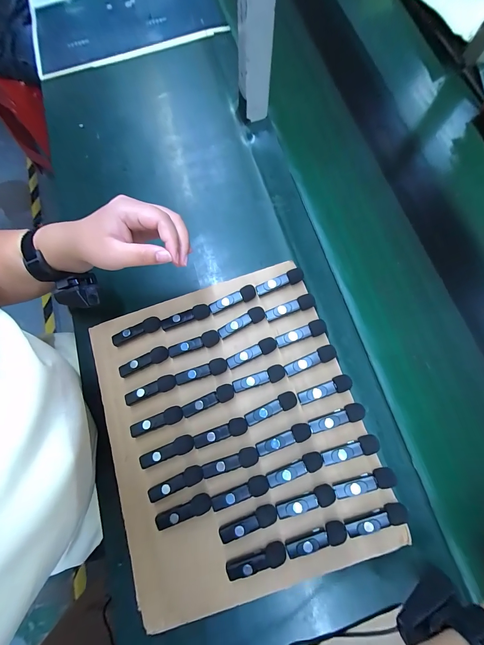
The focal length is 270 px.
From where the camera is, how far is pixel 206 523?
301 millimetres

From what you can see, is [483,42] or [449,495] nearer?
[449,495]

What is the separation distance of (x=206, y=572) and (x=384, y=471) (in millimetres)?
219

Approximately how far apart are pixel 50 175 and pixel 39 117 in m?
0.376

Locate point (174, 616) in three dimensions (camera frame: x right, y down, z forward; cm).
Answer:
(-7.0, 30.6, 28.0)

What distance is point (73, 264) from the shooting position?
0.312 metres

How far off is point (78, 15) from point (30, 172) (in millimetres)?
942

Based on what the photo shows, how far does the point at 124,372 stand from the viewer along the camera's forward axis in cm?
34.0

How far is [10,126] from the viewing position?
113.6 cm

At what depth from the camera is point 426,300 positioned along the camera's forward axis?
40.9cm

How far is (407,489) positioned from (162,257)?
40.1 cm

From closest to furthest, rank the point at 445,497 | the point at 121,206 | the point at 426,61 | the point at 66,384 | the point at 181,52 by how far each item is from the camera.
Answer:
1. the point at 121,206
2. the point at 66,384
3. the point at 445,497
4. the point at 181,52
5. the point at 426,61

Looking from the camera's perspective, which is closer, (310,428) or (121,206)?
(121,206)

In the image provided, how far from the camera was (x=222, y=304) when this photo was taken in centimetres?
35.0

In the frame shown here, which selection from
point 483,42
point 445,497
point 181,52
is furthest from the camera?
point 181,52

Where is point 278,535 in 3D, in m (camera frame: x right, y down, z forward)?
(0.040, 0.232, 0.292)

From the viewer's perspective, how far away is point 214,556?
288 mm

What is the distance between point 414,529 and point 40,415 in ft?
1.441

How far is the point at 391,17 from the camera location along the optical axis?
27.33 inches

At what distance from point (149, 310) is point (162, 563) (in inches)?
11.46

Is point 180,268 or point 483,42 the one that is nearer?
point 180,268

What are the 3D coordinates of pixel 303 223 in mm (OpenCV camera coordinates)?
(101, -162, 441)

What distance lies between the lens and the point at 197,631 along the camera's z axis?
0.324m
